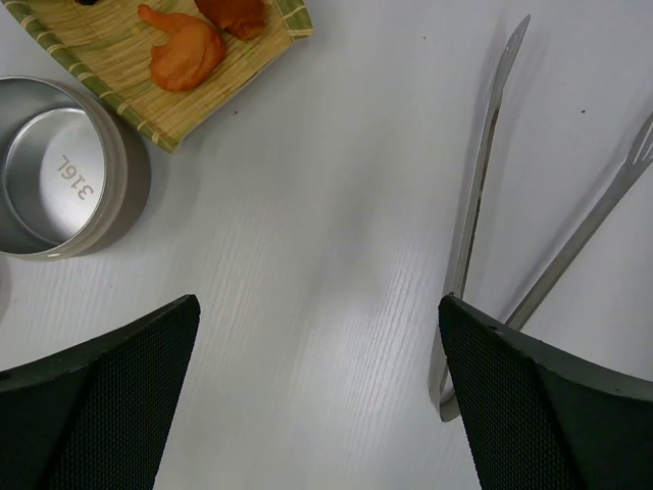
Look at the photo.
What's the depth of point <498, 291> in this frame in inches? 11.4
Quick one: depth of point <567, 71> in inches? 11.1
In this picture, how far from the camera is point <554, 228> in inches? 11.3
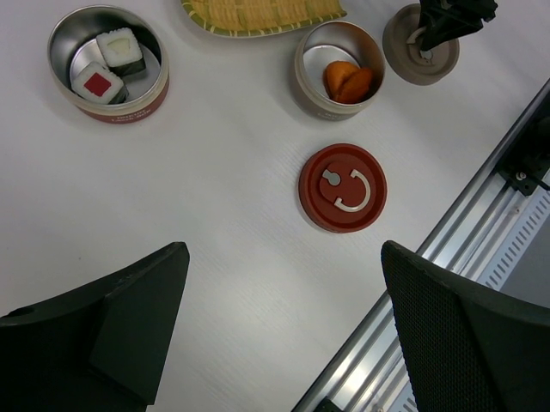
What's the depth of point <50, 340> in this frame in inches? 2.5
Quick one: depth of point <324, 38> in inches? 17.1
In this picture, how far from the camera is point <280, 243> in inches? 16.4
